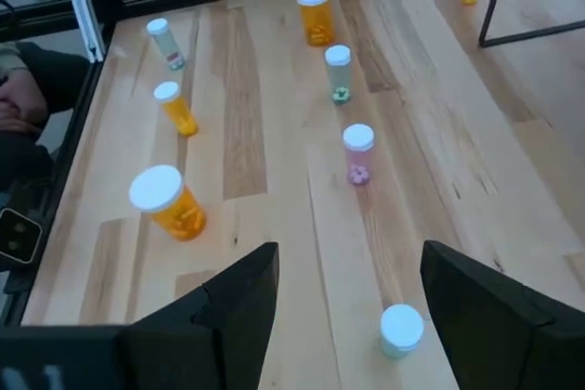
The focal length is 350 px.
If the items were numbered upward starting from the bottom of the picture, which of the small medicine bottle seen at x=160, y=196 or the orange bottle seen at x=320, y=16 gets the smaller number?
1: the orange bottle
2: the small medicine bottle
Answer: 2: the small medicine bottle
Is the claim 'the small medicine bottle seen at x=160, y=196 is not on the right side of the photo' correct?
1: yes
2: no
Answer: 1: yes
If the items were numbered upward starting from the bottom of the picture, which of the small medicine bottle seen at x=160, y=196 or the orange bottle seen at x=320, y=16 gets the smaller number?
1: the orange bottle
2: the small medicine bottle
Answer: 2: the small medicine bottle
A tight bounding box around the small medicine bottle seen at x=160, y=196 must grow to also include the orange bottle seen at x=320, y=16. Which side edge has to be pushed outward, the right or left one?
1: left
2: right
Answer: 2: right
